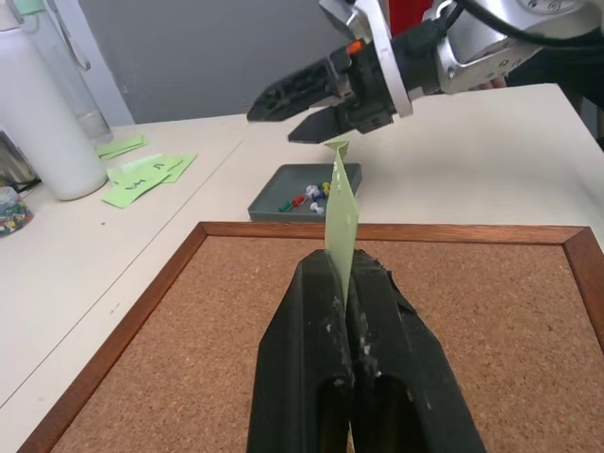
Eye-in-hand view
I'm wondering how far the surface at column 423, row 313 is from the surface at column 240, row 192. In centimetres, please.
about 25.2 cm
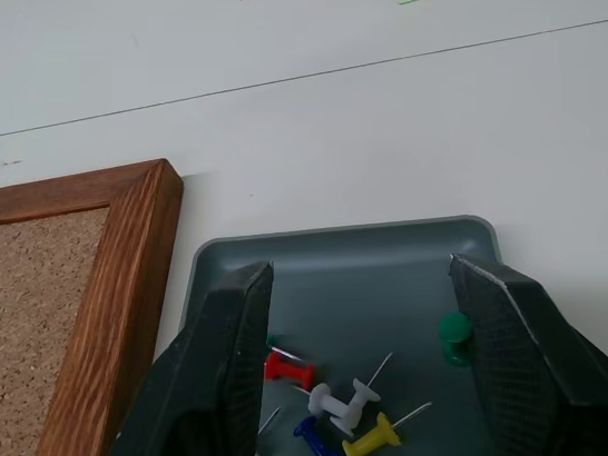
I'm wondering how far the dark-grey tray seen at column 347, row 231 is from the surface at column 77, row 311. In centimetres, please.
about 8.9 cm
